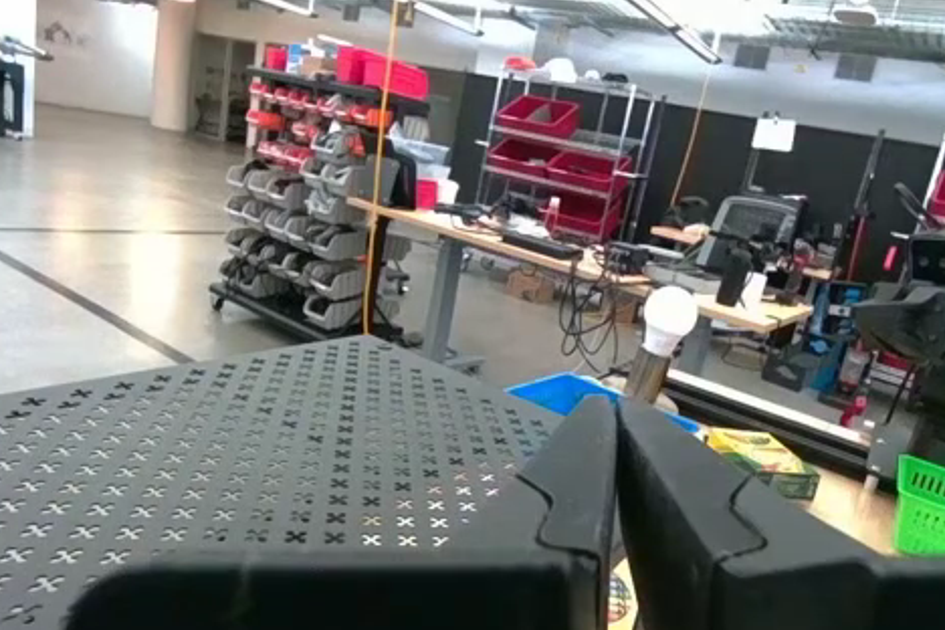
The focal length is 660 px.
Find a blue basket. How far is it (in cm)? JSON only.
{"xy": [558, 390], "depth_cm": 65.2}
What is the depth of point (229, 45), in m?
5.523
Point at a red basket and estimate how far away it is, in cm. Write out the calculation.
Location: (554, 122)
Endpoints: (500, 109), (578, 122)
Size in the image = √((578 − 500)² + (122 − 109)²) = 79 px
Physical size ≈ 62.7 cm
Distance from the camera = focal length × physical size / size in the image = 660 × 62.7 / 79 = 523.8 cm
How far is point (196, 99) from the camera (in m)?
5.594
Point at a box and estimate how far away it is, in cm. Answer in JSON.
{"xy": [532, 287], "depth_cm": 473.2}
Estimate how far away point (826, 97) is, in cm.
454.9
